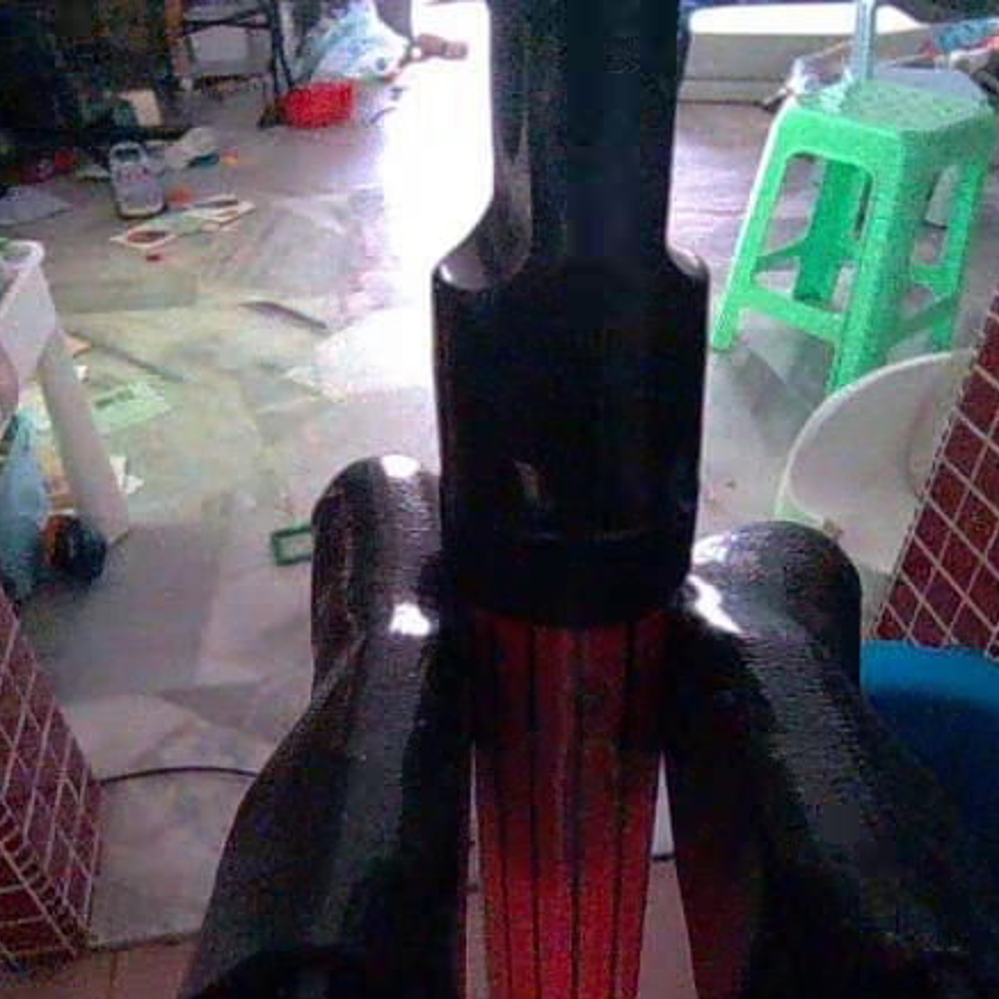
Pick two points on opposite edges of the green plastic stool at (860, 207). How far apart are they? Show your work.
True size ≈ 39.9 cm
Endpoints: (830, 345), (888, 83)
Size in the image = sqrt((888 - 830)^2 + (345 - 83)^2) = 268 px
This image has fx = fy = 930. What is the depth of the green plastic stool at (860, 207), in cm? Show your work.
Depth = focal length * true size / size in the image = 930 * 39.9 / 268 = 138.5 cm
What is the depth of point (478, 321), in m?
0.07
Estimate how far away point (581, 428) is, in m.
0.07
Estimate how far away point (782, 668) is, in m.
0.07
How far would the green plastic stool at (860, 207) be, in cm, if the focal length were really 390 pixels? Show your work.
Depth = focal length * true size / size in the image = 390 * 39.9 / 268 = 58.1 cm
